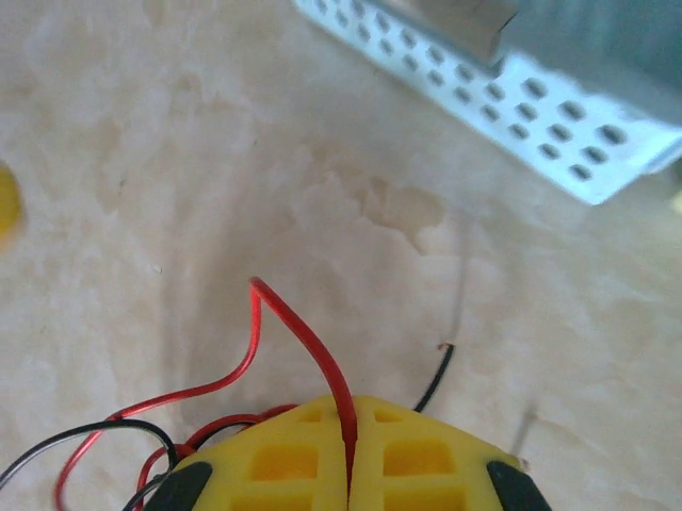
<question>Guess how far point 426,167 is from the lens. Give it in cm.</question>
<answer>20.3 cm, roughly.</answer>
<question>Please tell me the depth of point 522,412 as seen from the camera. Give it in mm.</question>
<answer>170 mm, roughly.</answer>
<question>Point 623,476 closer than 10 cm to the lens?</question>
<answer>No.</answer>
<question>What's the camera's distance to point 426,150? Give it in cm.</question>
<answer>About 20.5 cm.</answer>
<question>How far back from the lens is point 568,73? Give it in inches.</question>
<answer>It's roughly 4.4 in from the lens.</answer>
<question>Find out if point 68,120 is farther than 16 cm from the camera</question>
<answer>Yes.</answer>
